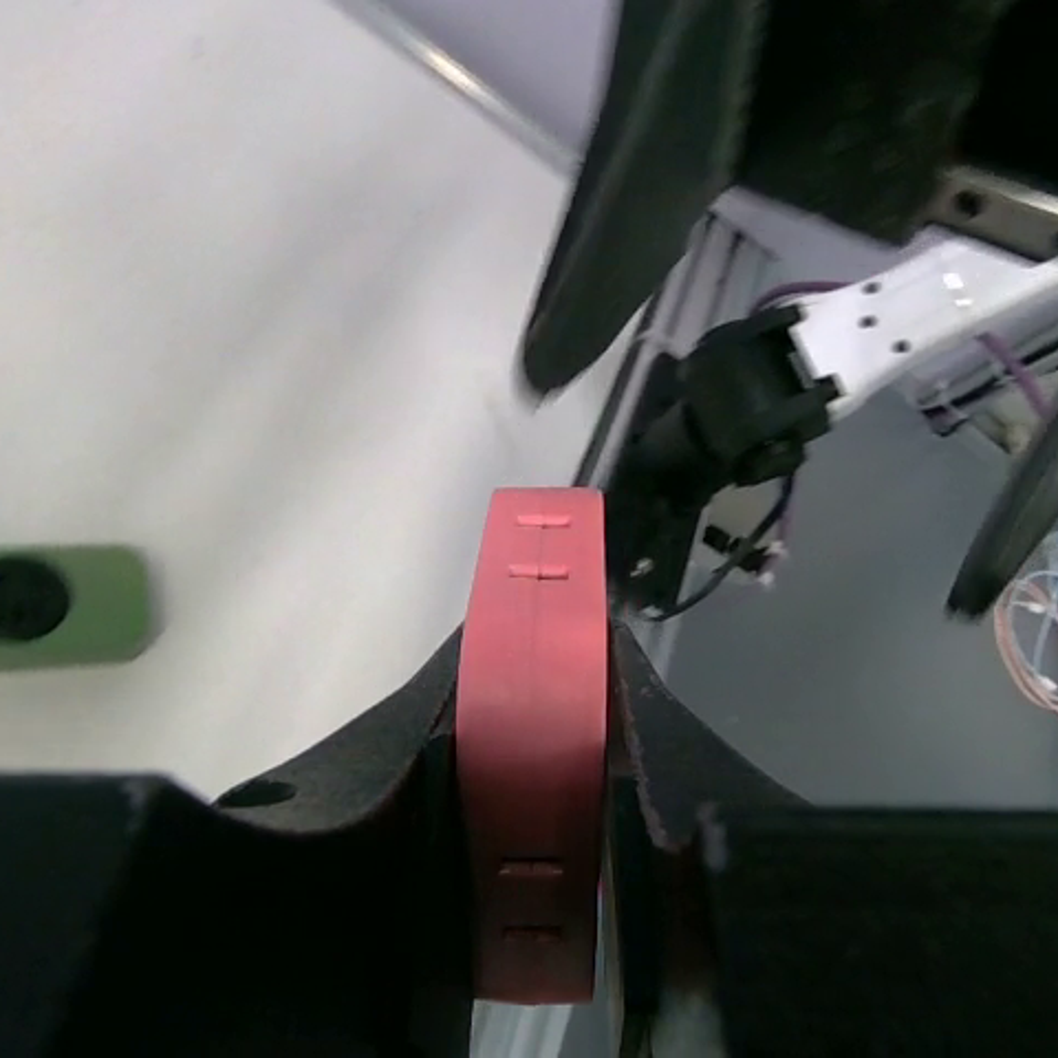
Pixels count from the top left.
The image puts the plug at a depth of 0.094 m.
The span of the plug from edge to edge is 0.016 m.
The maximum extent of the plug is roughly 0.070 m.
